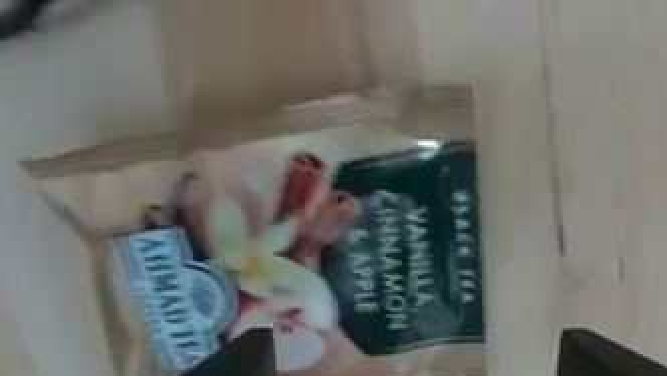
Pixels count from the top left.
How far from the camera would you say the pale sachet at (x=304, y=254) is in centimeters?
About 12.2 centimeters
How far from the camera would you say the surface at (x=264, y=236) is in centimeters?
About 12.2 centimeters
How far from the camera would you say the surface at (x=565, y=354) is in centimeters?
About 10.1 centimeters
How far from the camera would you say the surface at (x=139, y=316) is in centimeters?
About 12.9 centimeters
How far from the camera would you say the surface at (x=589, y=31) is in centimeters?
About 11.4 centimeters
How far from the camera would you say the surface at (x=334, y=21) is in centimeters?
About 11.4 centimeters
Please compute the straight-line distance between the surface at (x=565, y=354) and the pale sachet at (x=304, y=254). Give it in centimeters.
About 4.9 centimeters
